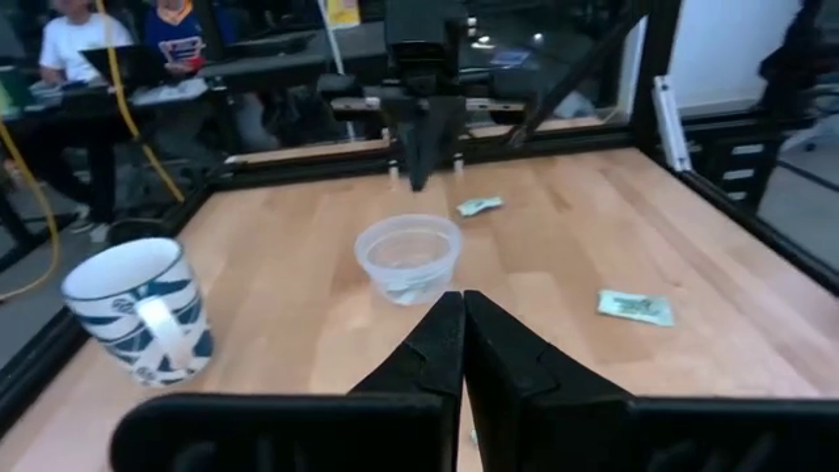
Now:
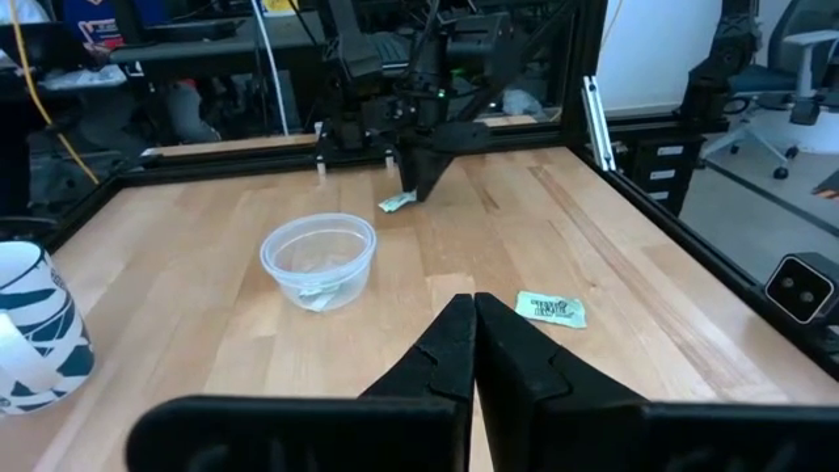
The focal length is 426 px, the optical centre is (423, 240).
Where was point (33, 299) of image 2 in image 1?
[176, 288]
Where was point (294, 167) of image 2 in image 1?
[367, 171]
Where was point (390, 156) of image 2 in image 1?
[459, 160]
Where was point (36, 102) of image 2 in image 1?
[125, 117]
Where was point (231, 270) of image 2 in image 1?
[321, 267]
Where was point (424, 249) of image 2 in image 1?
[501, 249]
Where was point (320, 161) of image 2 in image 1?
[392, 166]
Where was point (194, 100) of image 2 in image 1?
[257, 110]
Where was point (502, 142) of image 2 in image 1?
[570, 144]
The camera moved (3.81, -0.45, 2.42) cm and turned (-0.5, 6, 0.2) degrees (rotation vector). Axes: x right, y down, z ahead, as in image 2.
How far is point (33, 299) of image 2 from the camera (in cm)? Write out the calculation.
In image 1: (176, 288)
Lens distortion: small
Corrected for the turn = (176, 288) rotated by (0.5, -6, -0.2) degrees = (113, 288)
Disparity in x = 113 - 33 = 80 px
Pixels from centre = 113 - 423 = -310 px
Depth = (focal length * move right - pixels from centre * move ahead) / disparity = (426 * 3.81 - (-310) * 2.42) / 80 = (1623.06 - (-750.2)) / 80 = 2373.26 / 80 = 29.7 cm
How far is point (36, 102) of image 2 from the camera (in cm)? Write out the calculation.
In image 1: (125, 117)
Lens distortion: small
Corrected for the turn = (125, 117) rotated by (0.5, -6, -0.2) degrees = (52, 103)
Disparity in x = 52 - 36 = 16 px
Pixels from centre = 52 - 423 = -371 px
Depth = (focal length * move right - pixels from centre * move ahead) / disparity = (426 * 3.81 - (-371) * 2.42) / 16 = (1623.06 - (-897.82)) / 16 = 2520.88 / 16 = 157.6 cm
